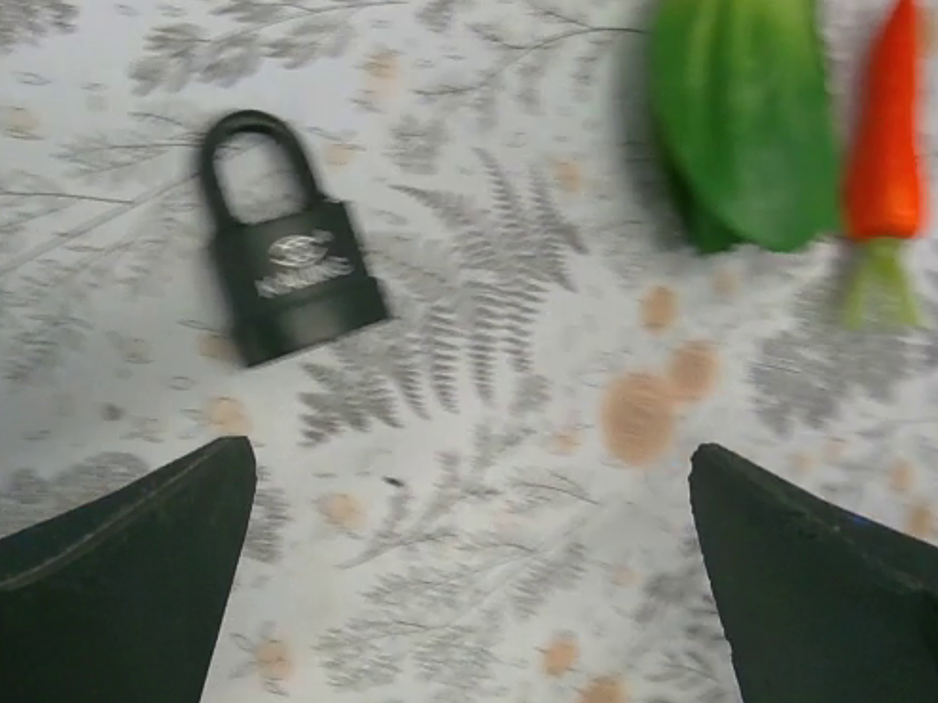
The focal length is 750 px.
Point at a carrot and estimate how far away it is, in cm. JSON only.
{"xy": [883, 180], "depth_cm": 39.7}
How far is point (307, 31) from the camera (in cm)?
28.4
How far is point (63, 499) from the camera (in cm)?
25.3
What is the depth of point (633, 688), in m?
0.37
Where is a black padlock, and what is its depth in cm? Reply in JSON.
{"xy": [298, 285], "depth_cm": 26.0}
